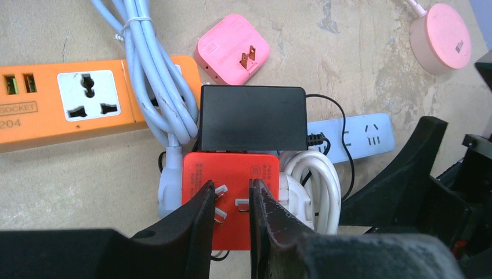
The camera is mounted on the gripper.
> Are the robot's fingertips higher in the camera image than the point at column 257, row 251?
Yes
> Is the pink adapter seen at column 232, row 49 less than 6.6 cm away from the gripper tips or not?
No
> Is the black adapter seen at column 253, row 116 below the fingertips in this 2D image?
No
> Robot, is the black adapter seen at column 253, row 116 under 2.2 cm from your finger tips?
No
